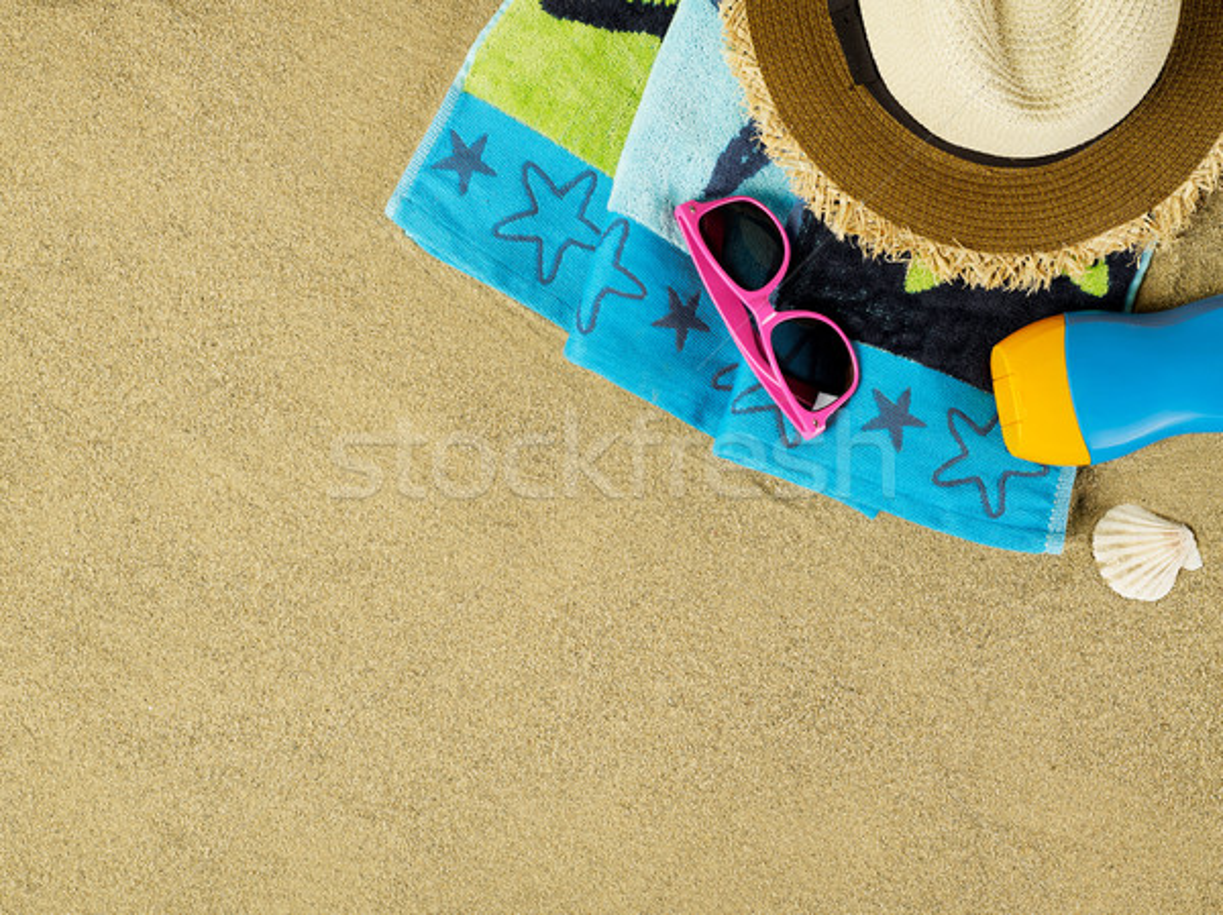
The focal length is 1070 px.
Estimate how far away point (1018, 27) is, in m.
0.468
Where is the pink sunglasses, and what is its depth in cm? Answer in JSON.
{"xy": [755, 325], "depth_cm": 58.5}
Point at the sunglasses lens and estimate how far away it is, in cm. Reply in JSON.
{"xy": [814, 361], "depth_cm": 58.2}
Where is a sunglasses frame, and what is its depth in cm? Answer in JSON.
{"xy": [761, 314], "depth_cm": 57.1}
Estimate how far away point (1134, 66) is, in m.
0.469
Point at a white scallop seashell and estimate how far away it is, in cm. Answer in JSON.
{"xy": [1142, 553], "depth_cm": 60.1}
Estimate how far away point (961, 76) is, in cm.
46.8
